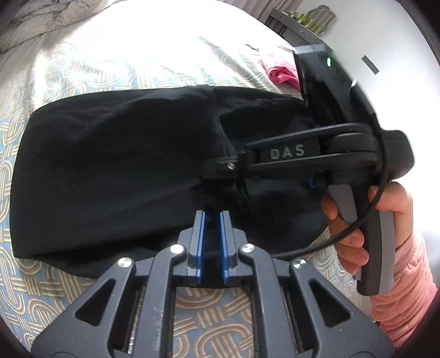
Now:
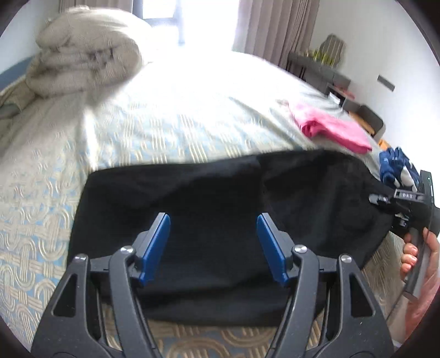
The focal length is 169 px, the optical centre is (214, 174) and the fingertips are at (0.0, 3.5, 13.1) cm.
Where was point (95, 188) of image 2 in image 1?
[34, 128]
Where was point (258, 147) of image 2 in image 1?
[216, 80]
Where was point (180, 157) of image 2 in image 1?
[125, 87]
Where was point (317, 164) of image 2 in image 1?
[280, 109]
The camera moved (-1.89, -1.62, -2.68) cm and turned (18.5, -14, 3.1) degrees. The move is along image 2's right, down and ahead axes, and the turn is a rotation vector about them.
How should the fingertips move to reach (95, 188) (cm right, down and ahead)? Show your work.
Same point in image 1: (34, 128)
Lens distortion: too large to triangulate
Depth ≈ 20.2 cm
Right of the camera ≈ -17.3 cm
Down from the camera ≈ 2.0 cm
Offset = (right, down, depth) − fingertips = (-17.3, 2.0, 20.2) − (0.0, 3.5, 13.1) = (-17.3, -1.5, 7.1) cm
Would the fingertips close on that exact spot? no
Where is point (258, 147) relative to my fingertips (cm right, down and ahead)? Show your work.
Same point in image 1: (216, 80)
Lens distortion: too large to triangulate
Depth ≈ 30.1 cm
Right of the camera ≈ 8.2 cm
Down from the camera ≈ -5.1 cm
Offset = (right, down, depth) − fingertips = (8.2, -5.1, 30.1) − (0.0, 3.5, 13.1) = (8.2, -8.6, 17.0) cm
Would the fingertips close on that exact spot? no
